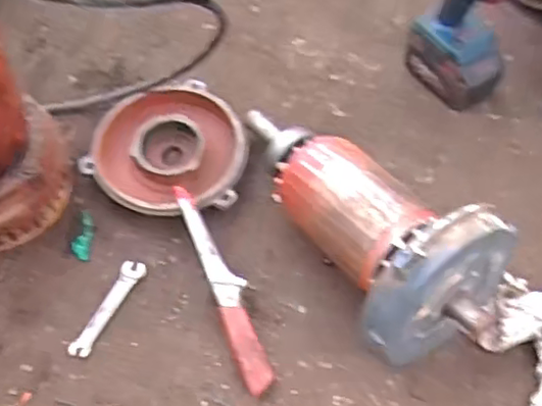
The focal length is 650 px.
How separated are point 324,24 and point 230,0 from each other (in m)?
0.139

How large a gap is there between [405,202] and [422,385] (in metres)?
0.195

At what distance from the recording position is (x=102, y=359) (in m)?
0.694

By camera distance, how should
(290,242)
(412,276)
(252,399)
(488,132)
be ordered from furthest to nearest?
(488,132)
(290,242)
(252,399)
(412,276)

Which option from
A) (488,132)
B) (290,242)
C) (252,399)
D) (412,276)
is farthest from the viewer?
(488,132)

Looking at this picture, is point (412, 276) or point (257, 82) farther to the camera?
point (257, 82)

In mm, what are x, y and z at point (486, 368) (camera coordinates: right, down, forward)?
(225, 174, 686)

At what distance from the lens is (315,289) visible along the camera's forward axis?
0.734 meters

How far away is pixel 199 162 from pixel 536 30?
492 mm

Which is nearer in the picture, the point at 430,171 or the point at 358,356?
the point at 358,356

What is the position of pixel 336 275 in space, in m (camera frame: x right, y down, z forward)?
(0.073, 0.082, 0.735)

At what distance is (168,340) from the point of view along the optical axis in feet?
2.315

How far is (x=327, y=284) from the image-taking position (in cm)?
73.4

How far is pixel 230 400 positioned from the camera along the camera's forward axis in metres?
0.677

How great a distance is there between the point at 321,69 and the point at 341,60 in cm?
3.4

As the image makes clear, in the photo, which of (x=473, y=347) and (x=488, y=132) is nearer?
(x=473, y=347)

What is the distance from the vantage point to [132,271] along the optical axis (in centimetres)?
73.8

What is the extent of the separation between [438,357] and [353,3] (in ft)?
1.765

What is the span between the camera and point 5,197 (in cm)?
67.2

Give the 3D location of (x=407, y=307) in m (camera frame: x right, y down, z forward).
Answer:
(0.124, 0.095, 0.593)

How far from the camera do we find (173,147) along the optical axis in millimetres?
812

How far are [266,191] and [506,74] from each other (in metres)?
0.385

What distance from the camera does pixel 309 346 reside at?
2.332 ft
